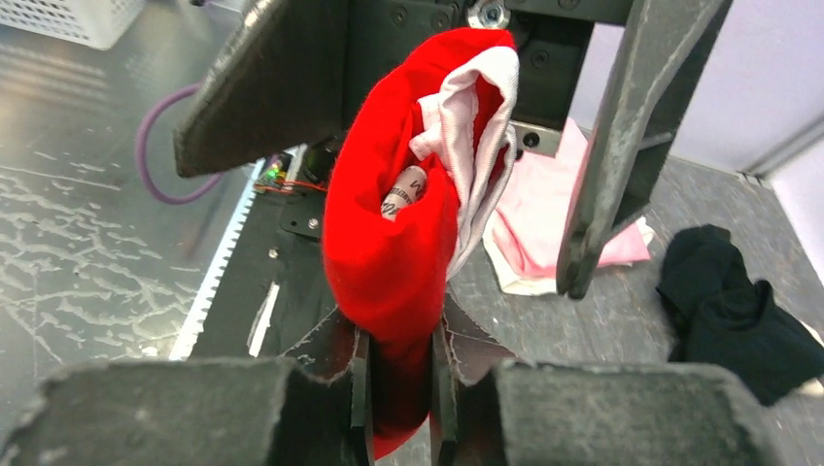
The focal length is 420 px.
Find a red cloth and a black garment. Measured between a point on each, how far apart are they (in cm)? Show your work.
Red cloth: pixel (387, 256), depth ≈ 7.9 cm
Black garment: pixel (739, 334), depth ≈ 47.6 cm
Offset across the image ≈ 39.8 cm
Depth offset = 47.6 − 7.9 = 39.7 cm
Straight-line distance = √(offset across the image² + depth offset²) = √(39.8² + 39.7²) = 56.2 cm
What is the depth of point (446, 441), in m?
0.062
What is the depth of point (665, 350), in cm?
49.0
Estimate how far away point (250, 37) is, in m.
0.108
